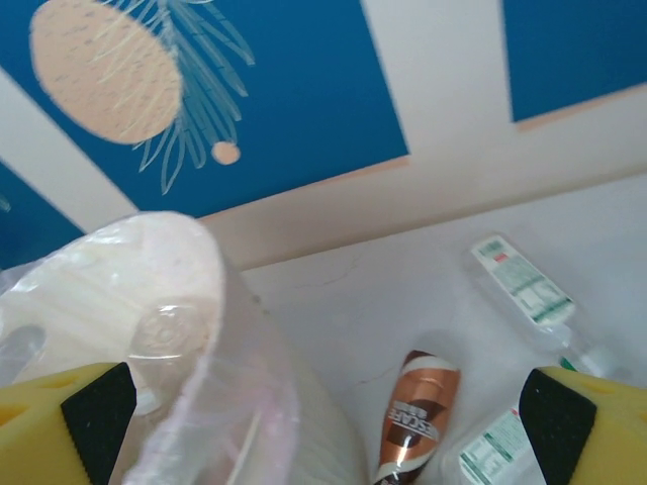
Prompt: When the green-and-white labelled bottle near (521,284) is moved to the brown bottle near (414,409), is the motion up or down in the image?
Response: Down

Prompt: State whether the brown bottle near (414,409) lies to the right or left of the green-and-white labelled bottle near (521,284) as seen in the image.
Response: Left

